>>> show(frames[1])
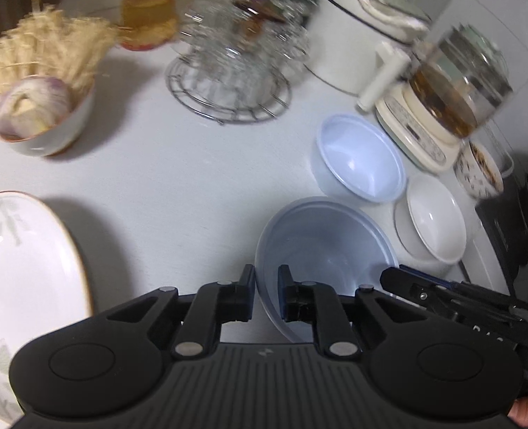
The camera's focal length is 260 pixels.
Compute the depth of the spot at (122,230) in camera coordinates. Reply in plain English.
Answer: Seen from the camera, the spot at (122,230) lies at a depth of 20.6 cm.
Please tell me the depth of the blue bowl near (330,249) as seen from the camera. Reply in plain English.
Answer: The estimated depth of the blue bowl near (330,249) from the camera is 21.1 cm.
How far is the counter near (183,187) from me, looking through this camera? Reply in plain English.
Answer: From the viewpoint of this photo, the counter near (183,187) is 24.1 cm away.
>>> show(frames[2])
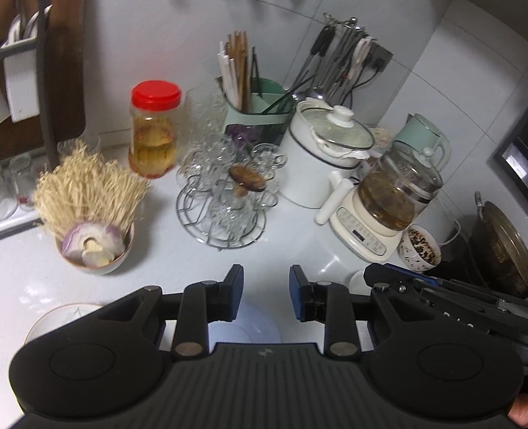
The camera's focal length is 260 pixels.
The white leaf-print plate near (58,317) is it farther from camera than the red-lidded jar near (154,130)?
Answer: no
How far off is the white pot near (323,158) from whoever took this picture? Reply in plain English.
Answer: In this image, the depth of the white pot near (323,158) is roughly 47.3 cm.
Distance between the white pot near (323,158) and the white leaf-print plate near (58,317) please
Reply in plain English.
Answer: The white pot near (323,158) and the white leaf-print plate near (58,317) sit about 49.3 cm from each other.
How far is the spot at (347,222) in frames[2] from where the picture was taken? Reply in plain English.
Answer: Looking through the camera, the spot at (347,222) in frames[2] is about 53.7 cm away.
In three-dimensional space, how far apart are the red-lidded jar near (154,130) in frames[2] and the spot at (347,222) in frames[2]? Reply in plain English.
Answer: The 3D distance between the red-lidded jar near (154,130) in frames[2] and the spot at (347,222) in frames[2] comes to 42.3 cm.
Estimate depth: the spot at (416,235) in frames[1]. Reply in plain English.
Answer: The distance from the camera to the spot at (416,235) in frames[1] comes out to 25.0 cm.
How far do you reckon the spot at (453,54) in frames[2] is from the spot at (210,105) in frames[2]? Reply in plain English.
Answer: distance from the spot at (453,54) in frames[2] to the spot at (210,105) in frames[2] is roughly 94.8 cm
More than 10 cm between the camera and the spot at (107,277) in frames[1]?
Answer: yes
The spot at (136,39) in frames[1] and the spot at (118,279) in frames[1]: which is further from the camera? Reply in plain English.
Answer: Between the spot at (136,39) in frames[1] and the spot at (118,279) in frames[1], the object deeper in the scene is the spot at (136,39) in frames[1].
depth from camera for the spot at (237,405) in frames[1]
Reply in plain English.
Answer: The estimated depth of the spot at (237,405) in frames[1] from the camera is 4.2 cm.
